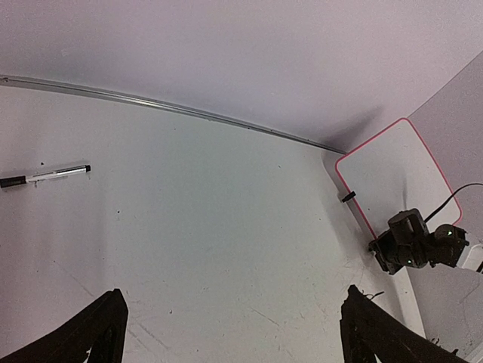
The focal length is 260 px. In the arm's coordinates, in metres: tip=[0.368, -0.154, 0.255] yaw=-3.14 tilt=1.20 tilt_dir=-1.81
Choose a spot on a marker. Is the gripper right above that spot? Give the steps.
Marker: at (17, 181)
Where the gripper would land: (127, 330)
Gap right in the picture ≈ -0.202 m
Gap up in the picture ≈ 0.145 m
Picture right, in the arm's axes = (cos(yaw), sin(yaw)) = (cos(-3.14), sin(-3.14)) = (-1.000, -0.002)
Picture up, in the arm's axes = (-sin(yaw), cos(yaw)) = (0.002, -1.000)
Move = gap right × picture right + gap up × picture up = -0.202 × (-1.000, -0.002) + 0.145 × (0.002, -1.000) = (0.202, -0.145) m
Target = tip + move = (0.368, -0.154) + (0.202, -0.145) = (0.570, -0.299) m
Distance to move = √(0.202² + (-0.145)²) = 0.249 m
Lined up (within 0.02 m)? 0.249 ≥ 0.02, so no
